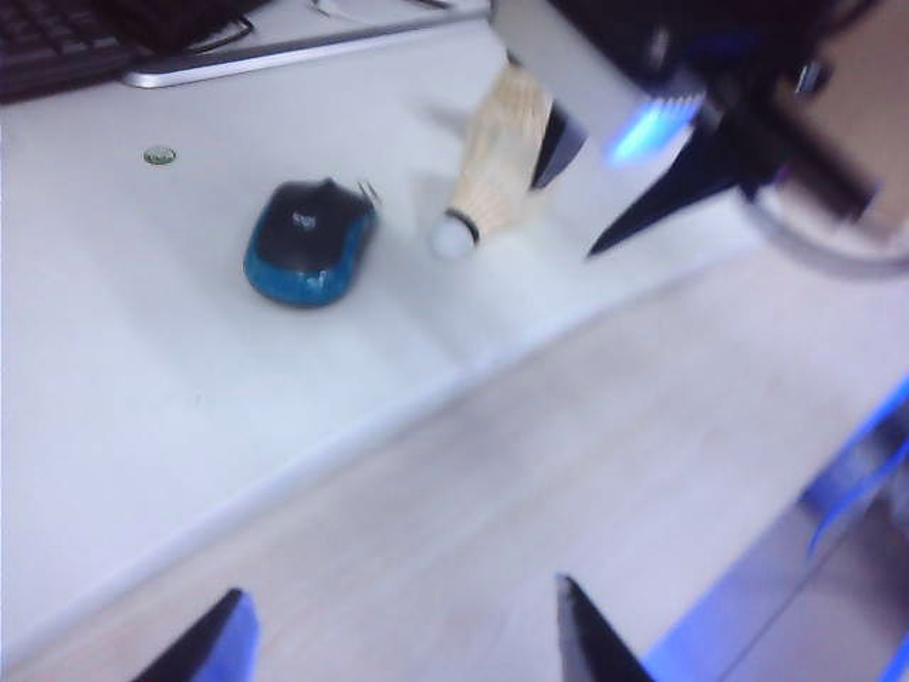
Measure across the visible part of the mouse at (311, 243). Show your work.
Actual size: about 5.5 cm
Edge pixels: (258, 222), (359, 262)
Apparent size = sqrt((359 - 258)^2 + (262 - 222)^2) = 109 px
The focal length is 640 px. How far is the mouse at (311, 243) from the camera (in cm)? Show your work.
Depth = focal length * actual size / apparent size = 640 * 5.5 / 109 = 32.3 cm
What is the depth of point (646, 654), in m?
0.32
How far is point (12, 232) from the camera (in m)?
0.34
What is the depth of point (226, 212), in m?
0.38
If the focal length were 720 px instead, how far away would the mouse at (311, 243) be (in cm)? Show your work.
Depth = focal length * actual size / apparent size = 720 * 5.5 / 109 = 36.3 cm
